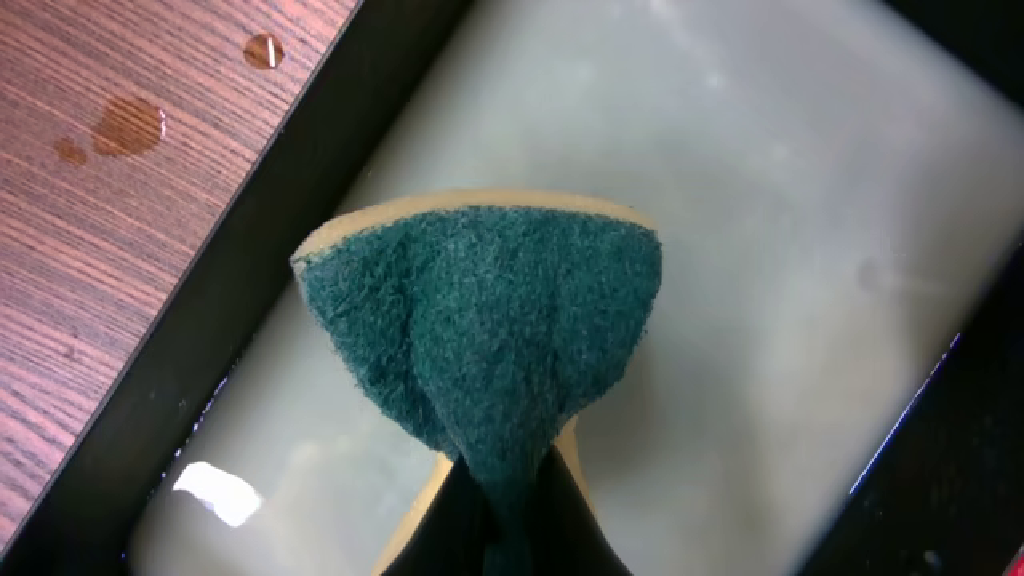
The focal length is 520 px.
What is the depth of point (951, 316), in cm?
15.3
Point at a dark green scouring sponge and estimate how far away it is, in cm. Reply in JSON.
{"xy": [477, 290], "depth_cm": 7.8}
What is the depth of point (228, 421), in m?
0.14
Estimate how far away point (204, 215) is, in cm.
14.3
